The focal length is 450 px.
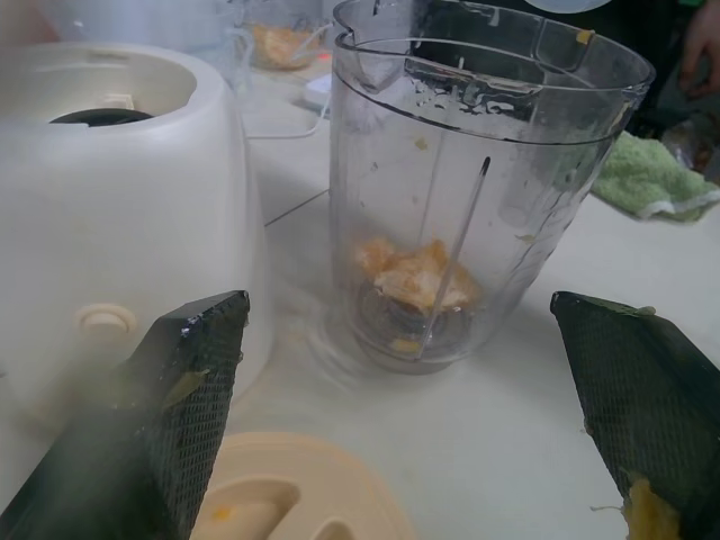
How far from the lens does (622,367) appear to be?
73 millimetres

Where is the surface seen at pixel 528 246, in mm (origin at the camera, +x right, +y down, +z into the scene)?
(74, -10, 190)

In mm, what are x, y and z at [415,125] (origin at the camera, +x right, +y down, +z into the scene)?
(19, -48, 146)

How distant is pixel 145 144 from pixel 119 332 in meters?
0.074

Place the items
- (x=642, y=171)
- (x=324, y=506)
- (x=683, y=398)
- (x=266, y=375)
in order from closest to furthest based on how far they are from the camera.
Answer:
(x=683, y=398), (x=324, y=506), (x=266, y=375), (x=642, y=171)

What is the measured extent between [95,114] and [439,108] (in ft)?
0.473

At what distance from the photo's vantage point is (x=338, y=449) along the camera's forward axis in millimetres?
199

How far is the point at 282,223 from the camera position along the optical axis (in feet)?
1.159

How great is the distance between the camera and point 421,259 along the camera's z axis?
19.1cm

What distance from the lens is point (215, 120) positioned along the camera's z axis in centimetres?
16.3

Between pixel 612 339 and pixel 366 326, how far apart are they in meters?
0.165

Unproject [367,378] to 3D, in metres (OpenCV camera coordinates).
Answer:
(0.006, 0.063, 0.254)

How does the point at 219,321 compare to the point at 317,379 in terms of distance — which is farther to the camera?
the point at 317,379

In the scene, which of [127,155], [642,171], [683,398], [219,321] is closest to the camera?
[683,398]

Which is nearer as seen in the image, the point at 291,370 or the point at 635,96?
the point at 635,96

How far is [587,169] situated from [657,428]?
0.121 m

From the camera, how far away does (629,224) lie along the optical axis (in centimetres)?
43.1

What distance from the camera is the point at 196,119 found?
0.505 ft

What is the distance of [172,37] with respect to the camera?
48.2cm

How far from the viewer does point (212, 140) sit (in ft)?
0.528

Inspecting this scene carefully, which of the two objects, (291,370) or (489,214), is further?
(291,370)

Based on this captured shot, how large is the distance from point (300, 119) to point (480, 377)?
1.215ft

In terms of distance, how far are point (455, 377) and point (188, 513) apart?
212 millimetres
